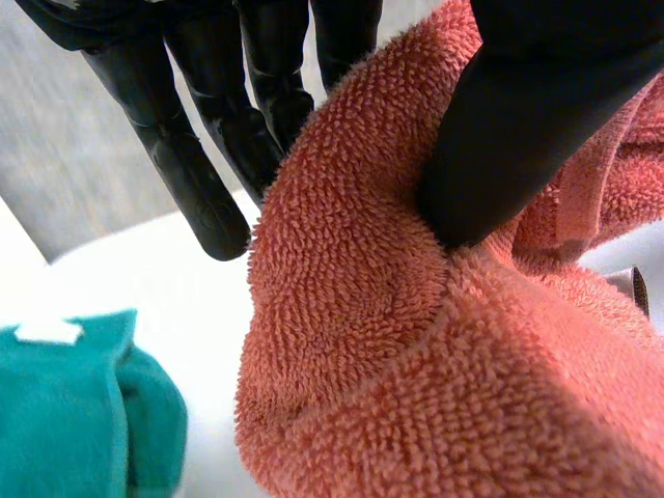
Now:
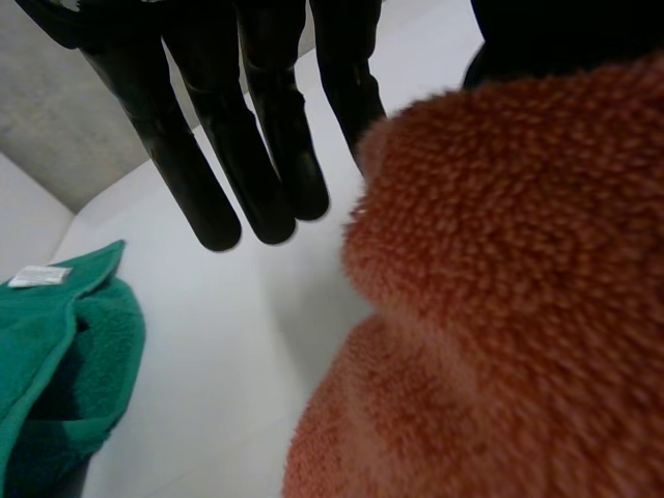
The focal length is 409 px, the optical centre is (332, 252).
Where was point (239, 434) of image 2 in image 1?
out of view
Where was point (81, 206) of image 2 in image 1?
[55, 256]
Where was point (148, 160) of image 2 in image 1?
[142, 225]
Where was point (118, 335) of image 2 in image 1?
[170, 408]
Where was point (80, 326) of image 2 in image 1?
[123, 392]
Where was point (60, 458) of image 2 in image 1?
out of view
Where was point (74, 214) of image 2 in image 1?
[47, 262]
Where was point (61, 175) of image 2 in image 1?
[48, 223]
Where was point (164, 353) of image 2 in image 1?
[214, 430]
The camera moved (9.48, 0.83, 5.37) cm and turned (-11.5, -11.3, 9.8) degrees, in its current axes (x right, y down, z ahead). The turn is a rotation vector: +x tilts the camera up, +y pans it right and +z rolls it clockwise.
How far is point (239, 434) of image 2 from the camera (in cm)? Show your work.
Same point in image 1: out of view, so can't triangulate
Estimated depth ≈ 17.5 cm
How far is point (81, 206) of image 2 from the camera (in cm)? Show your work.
Same point in image 1: (55, 256)
Lens distortion: small
Corrected for the turn = (55, 256) rotated by (11.5, 11.3, -9.8) degrees = (156, 214)
Parallax in x = 156 - 81 = 75 px
Pixels from centre = 156 - 332 = -176 px
Depth = (focal length × move right - pixels from centre × move ahead) / parallax = (409 × 9.48 - (-176) × 5.37) / 75 = (3877.32 - (-945.12)) / 75 = 4822.44 / 75 = 64.3 cm
